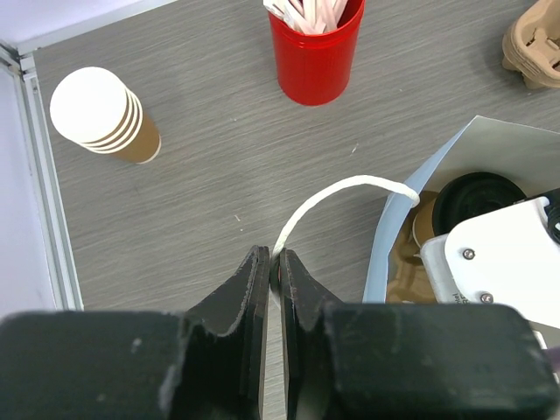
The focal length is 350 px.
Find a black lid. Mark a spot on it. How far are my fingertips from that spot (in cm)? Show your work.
Where the fingertips would meet: at (273, 254), depth: about 14.9 cm
Black lid: at (475, 194), depth: about 29.5 cm
Forward = object depth - fingertip depth = 29.5 - 14.9 = 14.6 cm
Right of the fingertips: about 17.2 cm
Down from the fingertips: about -3.3 cm
Straight-line distance = sqrt(forward^2 + right^2 + down^2) = sqrt(14.6^2 + 17.2^2 + (-3.3)^2) = 22.8 cm
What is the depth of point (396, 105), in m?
0.486
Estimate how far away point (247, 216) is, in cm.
47.7
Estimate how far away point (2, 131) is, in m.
0.520
